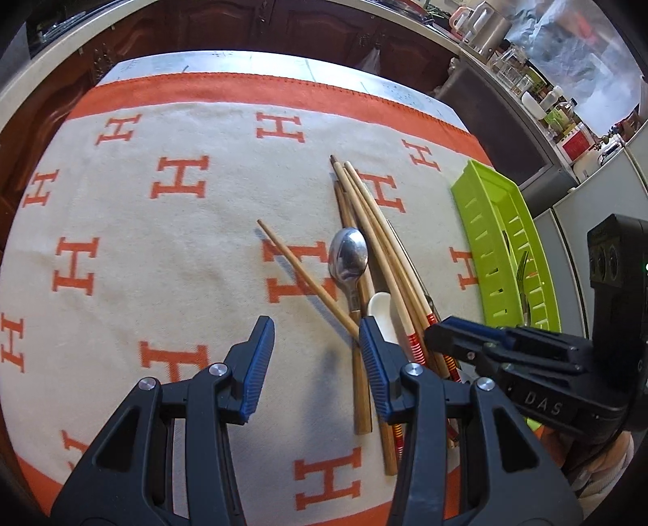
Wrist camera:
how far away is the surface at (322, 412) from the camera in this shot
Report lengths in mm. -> About 133 mm from the camera.
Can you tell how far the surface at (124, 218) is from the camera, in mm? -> Depth: 142 mm.
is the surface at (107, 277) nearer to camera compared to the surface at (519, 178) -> yep
